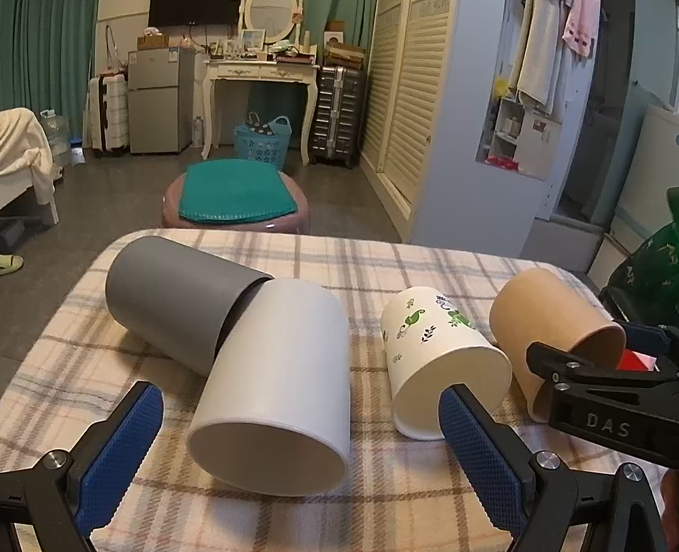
What's the distance to pixel (149, 30) from the camera position? In m, please.
Answer:
1.76 m.
Depth estimate for pixel (514, 329), please. In m, please.
Answer:
0.23 m.
between pixel (168, 24) and pixel (412, 30) which is further from camera
Answer:
Pixel (168, 24).
Say which is more distant from the camera: pixel (91, 196) or pixel (397, 309).
Answer:
Pixel (91, 196).
For this image, determine the depth of pixel (487, 95). In m, please.
Answer:
1.13 m.
Not the pixel distance, the real one: how far is pixel (168, 24) from pixel (514, 329)? In m, please.
Answer:
2.93 m.
